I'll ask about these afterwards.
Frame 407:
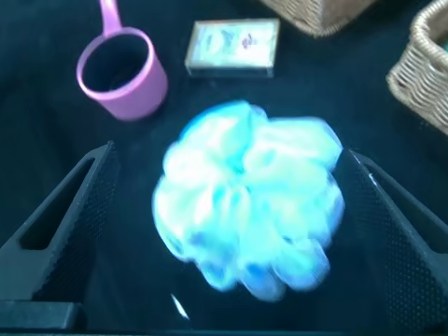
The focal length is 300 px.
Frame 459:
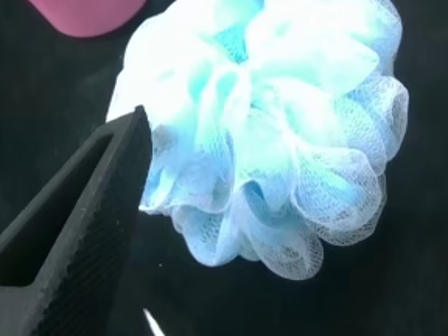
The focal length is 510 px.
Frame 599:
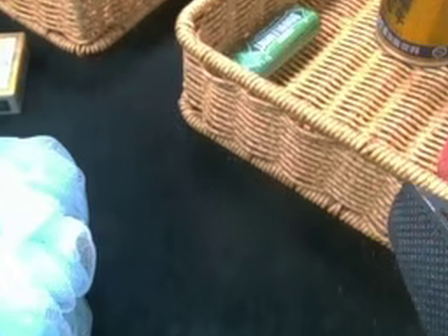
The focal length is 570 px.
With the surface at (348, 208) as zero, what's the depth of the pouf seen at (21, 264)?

-11.3 cm.

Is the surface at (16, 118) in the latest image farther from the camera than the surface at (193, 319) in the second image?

Yes.

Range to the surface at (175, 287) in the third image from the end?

27.3 cm.

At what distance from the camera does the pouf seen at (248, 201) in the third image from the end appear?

18.5 cm.

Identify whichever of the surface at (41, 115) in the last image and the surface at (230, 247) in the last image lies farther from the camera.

The surface at (41, 115) in the last image.

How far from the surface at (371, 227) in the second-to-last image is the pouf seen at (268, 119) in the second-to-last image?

6.3 cm.

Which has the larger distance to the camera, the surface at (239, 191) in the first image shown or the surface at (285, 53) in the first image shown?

The surface at (285, 53) in the first image shown.

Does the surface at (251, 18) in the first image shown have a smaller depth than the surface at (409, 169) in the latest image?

No.

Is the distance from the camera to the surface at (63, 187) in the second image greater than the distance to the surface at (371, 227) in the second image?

No.

